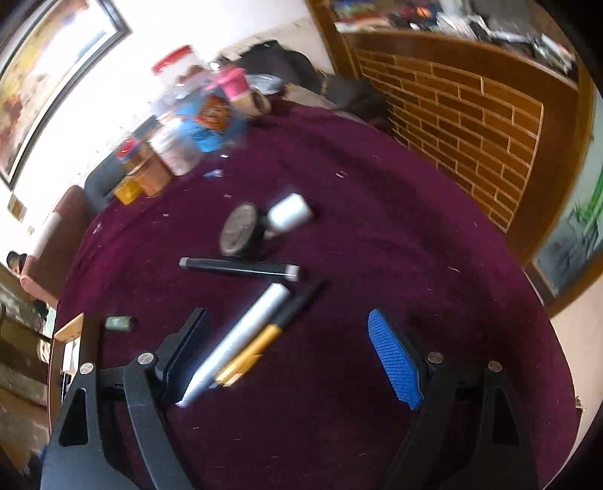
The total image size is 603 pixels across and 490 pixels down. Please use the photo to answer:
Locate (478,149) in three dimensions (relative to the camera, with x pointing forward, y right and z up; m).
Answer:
(0.514, 0.607, 0.314)

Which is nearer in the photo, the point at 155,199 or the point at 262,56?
the point at 155,199

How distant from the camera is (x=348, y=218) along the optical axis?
204 millimetres

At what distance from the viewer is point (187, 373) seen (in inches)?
2.94

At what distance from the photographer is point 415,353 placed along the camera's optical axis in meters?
0.070

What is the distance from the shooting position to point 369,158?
0.209 meters

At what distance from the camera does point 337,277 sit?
17.6 centimetres

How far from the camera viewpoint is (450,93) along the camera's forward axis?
1.570 ft

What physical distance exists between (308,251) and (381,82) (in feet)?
3.424

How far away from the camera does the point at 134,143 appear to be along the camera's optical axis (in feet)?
1.155

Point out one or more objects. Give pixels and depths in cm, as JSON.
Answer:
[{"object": "black-and-gold pen", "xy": [263, 339], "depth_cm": 16.1}, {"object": "maroon tablecloth", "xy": [377, 225], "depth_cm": 18.7}, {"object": "white cylinder", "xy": [290, 216], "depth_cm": 20.5}, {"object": "black stick", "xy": [239, 268], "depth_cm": 20.1}, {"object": "silver pen", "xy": [237, 339], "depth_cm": 16.4}]

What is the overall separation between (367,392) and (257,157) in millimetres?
323

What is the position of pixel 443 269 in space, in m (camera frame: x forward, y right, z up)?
(0.142, 0.112, -0.016)

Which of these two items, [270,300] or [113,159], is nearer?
[270,300]

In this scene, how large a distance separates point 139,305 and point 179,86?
1.121 feet

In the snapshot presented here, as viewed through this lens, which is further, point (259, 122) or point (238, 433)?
point (259, 122)

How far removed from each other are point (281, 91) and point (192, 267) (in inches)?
19.38

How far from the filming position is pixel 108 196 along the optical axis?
1265 mm
